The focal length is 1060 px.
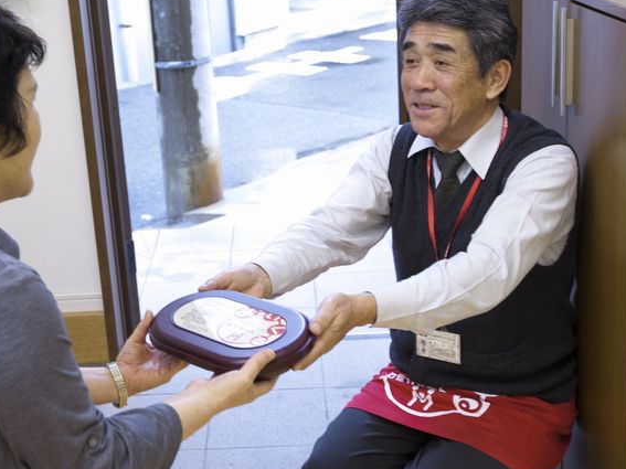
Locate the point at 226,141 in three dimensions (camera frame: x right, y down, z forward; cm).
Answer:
(-50, -53, 607)

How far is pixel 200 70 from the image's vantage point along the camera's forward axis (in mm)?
4781

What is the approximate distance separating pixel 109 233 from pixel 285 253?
121cm

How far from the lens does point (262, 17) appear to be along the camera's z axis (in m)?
8.23

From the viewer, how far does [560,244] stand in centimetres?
207

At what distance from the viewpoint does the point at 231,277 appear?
2.07m

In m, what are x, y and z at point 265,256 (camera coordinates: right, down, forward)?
(-0.10, 0.04, 2.16)

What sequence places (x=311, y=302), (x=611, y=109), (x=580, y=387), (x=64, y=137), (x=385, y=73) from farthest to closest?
(x=385, y=73) → (x=311, y=302) → (x=64, y=137) → (x=580, y=387) → (x=611, y=109)

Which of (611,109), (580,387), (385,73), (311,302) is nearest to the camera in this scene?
(611,109)

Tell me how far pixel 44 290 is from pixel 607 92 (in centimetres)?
111

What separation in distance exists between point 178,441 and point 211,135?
11.9ft

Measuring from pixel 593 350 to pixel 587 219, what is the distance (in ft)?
0.85

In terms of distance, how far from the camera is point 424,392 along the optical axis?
2201 mm

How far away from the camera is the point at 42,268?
323 centimetres

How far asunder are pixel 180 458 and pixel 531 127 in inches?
51.3

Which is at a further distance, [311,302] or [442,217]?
[311,302]

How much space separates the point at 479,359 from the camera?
6.92ft

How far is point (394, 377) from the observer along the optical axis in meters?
2.28

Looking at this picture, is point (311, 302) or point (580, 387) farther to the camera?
point (311, 302)

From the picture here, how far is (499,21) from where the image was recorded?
79.5 inches

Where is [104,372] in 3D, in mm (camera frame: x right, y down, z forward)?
(-351, 232, 1769)

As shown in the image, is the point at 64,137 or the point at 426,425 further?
the point at 64,137

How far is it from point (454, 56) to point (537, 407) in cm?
72
